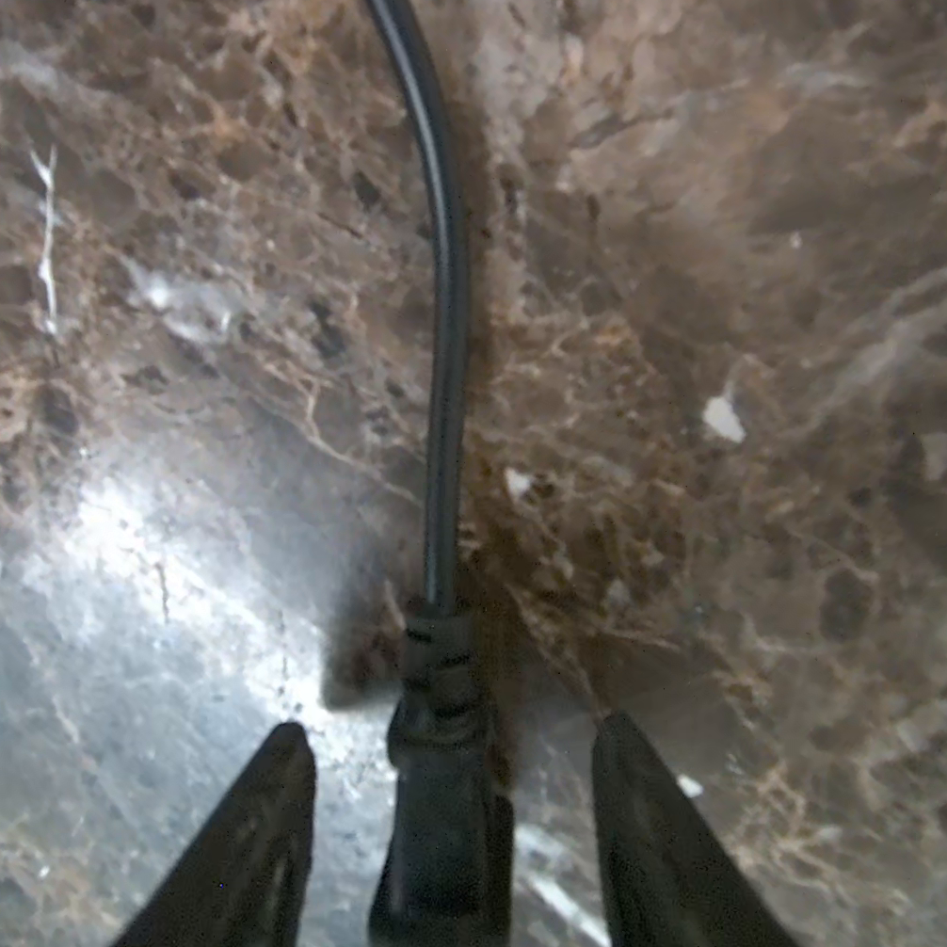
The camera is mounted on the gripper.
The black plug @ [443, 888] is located 1.6 cm from the end effector's fingertips.
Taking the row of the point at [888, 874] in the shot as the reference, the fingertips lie above it.
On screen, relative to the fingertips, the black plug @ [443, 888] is lower.
